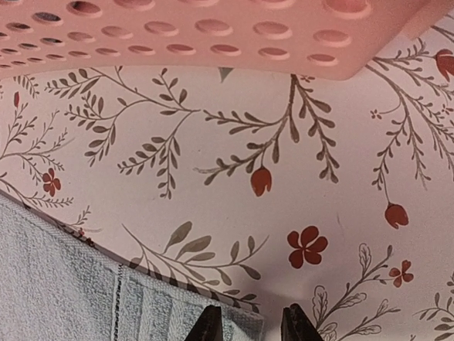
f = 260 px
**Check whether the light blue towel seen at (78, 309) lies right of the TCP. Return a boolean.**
False

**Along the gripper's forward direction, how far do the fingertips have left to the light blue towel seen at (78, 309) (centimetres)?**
Approx. 0.9 centimetres.

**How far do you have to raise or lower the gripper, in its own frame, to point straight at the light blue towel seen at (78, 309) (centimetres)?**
2.4 centimetres down.

